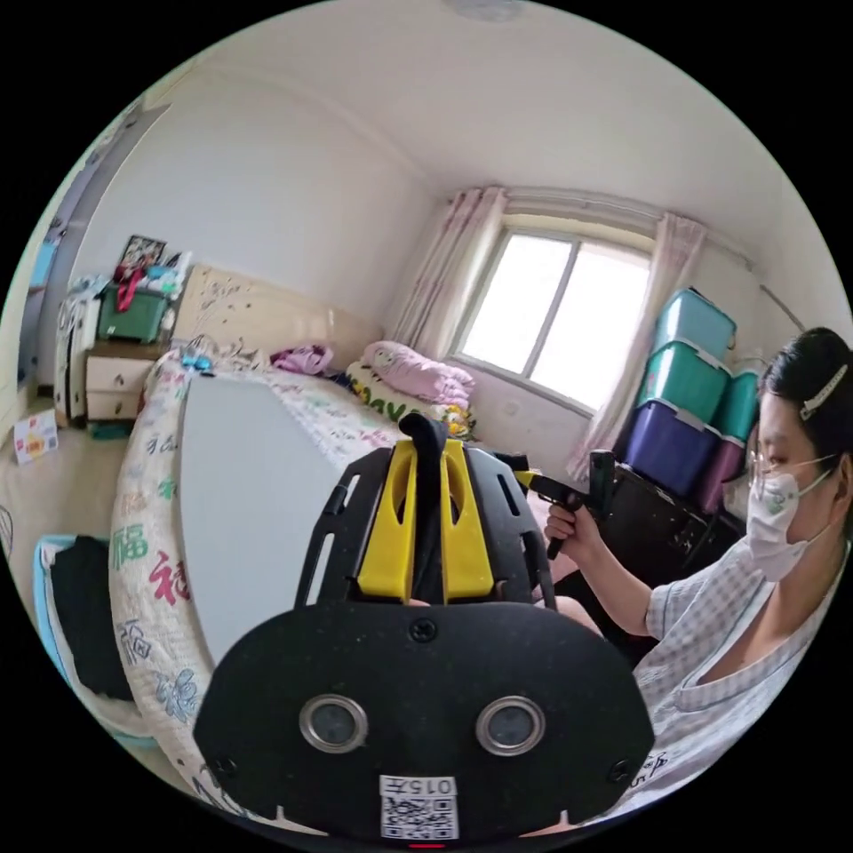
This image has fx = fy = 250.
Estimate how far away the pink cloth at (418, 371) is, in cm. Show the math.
True size ≈ 30.0 cm
Edges: (409, 395), (424, 357)
Apparent size = sqrt((424 - 409)^2 + (395 - 357)^2) = 41 px
Depth = focal length * true size / apparent size = 250 * 30.0 / 41 = 182.9 cm
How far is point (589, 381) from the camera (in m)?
1.827
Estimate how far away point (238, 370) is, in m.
1.404
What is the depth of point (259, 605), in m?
0.294
